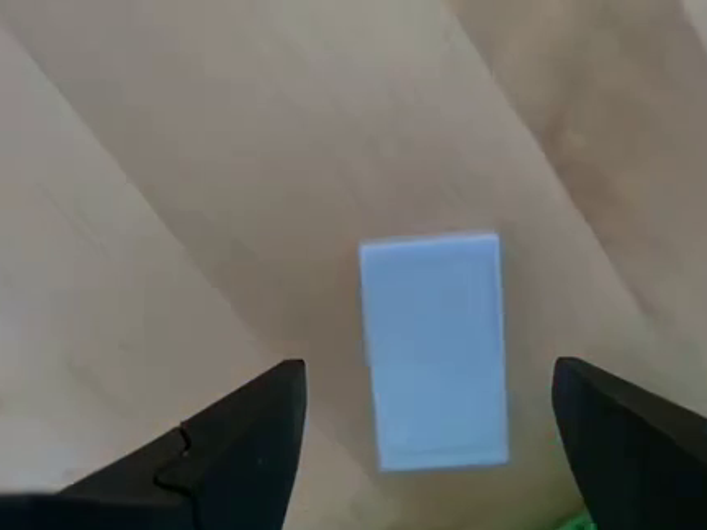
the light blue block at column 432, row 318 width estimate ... 3.5 cm
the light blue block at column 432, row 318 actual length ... 6.1 cm
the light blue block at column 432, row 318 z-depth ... 13.5 cm
